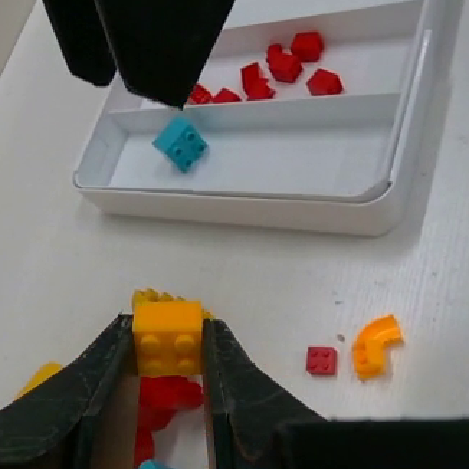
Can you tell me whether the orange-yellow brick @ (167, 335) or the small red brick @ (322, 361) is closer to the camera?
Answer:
the orange-yellow brick
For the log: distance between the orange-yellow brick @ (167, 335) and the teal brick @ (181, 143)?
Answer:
13.5 inches
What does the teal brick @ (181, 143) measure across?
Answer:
1.5 inches
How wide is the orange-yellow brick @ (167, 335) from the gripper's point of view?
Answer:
0.6 inches
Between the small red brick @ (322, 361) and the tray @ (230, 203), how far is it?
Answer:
5.0 inches
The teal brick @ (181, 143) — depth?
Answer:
17.7 inches
